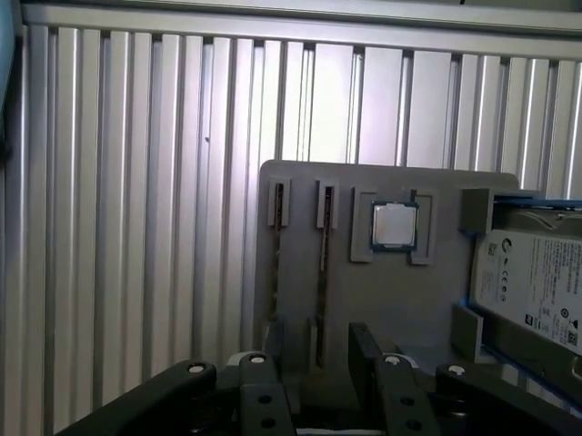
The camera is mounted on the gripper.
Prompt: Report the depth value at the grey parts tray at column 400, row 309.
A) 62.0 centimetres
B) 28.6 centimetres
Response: B

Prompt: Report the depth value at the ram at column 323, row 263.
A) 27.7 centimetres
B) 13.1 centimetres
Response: A

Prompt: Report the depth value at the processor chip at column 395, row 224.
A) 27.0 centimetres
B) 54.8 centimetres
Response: A

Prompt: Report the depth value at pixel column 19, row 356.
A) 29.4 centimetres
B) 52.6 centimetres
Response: A

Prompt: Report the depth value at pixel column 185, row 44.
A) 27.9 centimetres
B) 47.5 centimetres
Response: A

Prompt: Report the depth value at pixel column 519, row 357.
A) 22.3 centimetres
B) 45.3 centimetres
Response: A

